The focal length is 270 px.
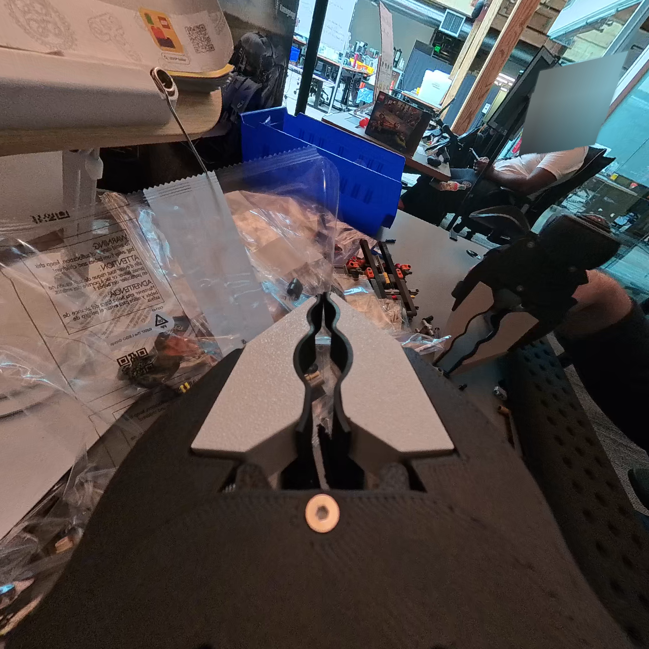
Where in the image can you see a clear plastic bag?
[281,218]

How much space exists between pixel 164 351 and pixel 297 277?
11.9 cm

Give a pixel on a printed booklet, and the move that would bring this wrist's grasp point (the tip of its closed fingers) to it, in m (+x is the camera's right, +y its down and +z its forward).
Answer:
(105, 28), offset (-0.097, -0.115, -0.032)

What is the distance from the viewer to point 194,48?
15.5cm

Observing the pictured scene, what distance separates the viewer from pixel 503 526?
0.051 meters

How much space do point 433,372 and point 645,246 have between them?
5.592 metres

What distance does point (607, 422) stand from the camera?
5.078ft

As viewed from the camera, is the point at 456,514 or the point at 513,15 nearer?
the point at 456,514

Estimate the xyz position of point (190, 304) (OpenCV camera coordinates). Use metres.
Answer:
(-0.106, -0.016, 0.215)

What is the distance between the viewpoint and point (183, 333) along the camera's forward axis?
8.31 inches

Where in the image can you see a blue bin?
[334, 168]

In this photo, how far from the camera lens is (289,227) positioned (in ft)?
0.787

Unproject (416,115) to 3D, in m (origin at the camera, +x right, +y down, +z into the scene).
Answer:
(0.457, -1.040, 1.352)

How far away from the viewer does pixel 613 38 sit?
3.593 meters

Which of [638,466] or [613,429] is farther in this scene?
[613,429]

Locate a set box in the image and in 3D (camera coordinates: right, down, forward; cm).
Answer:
(397, 119), at (37.3, -105.3, 140.0)

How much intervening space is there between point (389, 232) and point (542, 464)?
1.437 feet

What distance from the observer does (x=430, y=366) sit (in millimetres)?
87

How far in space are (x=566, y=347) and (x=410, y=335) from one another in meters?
0.222

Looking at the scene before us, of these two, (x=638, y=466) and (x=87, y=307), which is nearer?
(x=87, y=307)

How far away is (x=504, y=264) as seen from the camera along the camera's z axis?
27.2cm

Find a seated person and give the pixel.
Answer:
[527,172]
